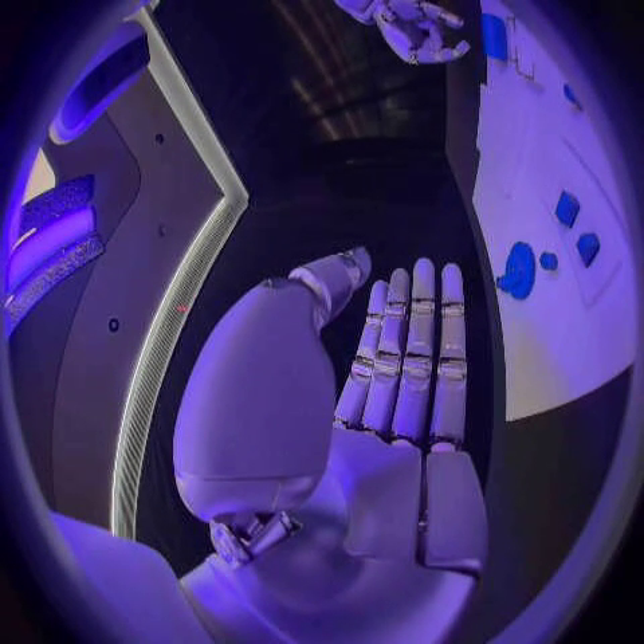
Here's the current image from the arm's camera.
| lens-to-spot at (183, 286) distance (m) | 1.27 |
